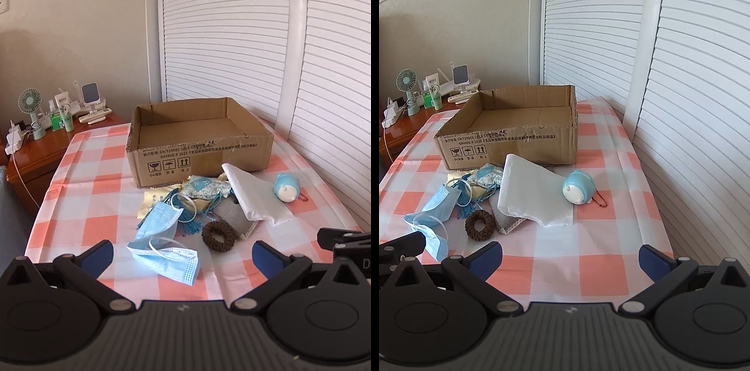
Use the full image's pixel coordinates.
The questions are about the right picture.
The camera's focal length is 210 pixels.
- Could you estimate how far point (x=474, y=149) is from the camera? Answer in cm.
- 33.7 centimeters
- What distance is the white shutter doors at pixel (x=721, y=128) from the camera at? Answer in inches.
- 10.9 inches
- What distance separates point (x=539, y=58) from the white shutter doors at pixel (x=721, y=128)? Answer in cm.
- 101.2 centimeters
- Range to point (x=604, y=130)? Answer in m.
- 0.471 meters
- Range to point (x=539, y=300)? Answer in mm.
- 206 millimeters
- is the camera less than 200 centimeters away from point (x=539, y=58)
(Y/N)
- Y
